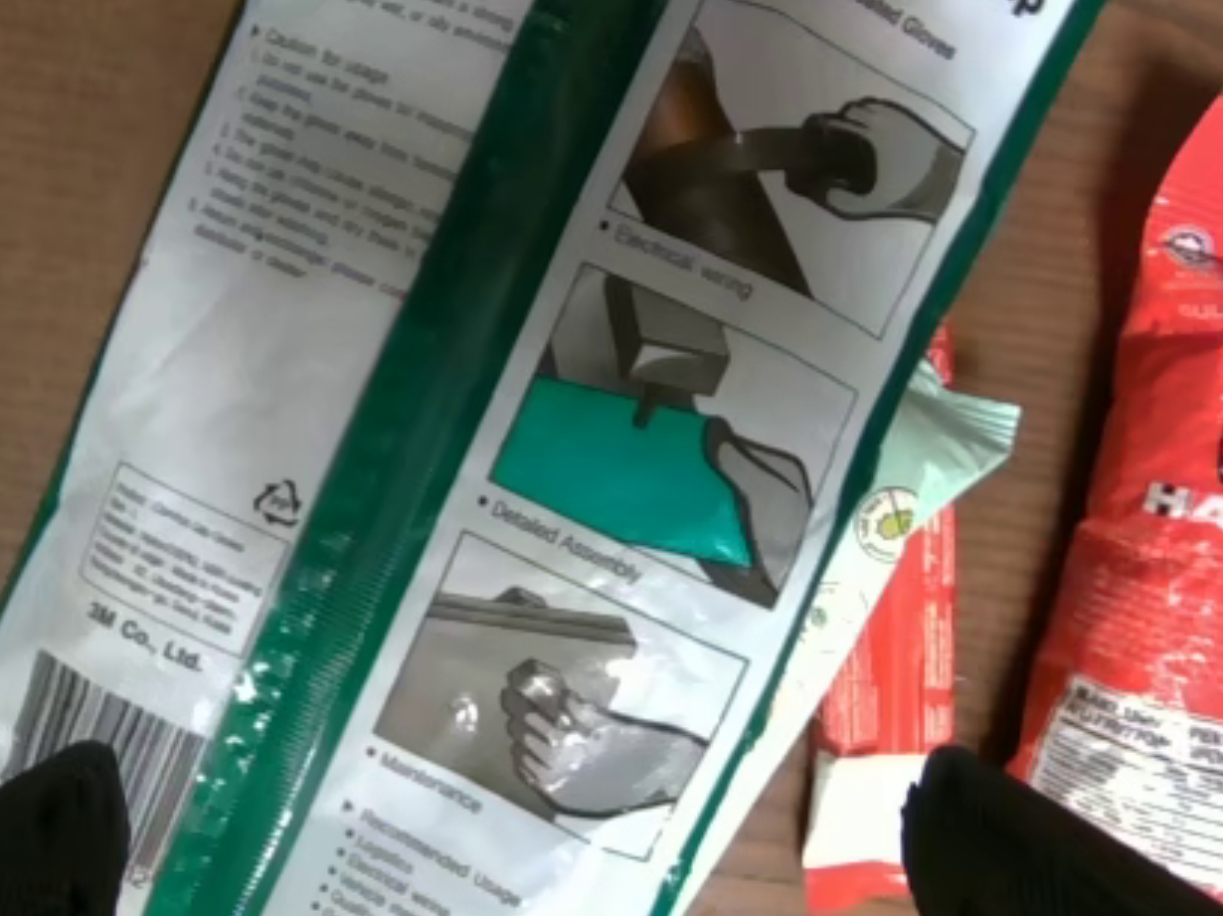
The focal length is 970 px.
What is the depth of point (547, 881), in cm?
15.6
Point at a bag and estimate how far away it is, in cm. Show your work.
Position in the image: (419, 666)
Edges: (153, 229), (824, 548)
Size in the image = sqrt((824 - 153)^2 + (548 - 229)^2) = 743 px
True size ≈ 12.5 cm
Distance = focal length * true size / size in the image = 970 * 12.5 / 743 = 16.3 cm
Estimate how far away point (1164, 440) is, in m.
0.171
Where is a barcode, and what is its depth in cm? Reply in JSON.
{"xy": [73, 711], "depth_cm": 16.7}
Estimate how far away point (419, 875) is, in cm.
15.7
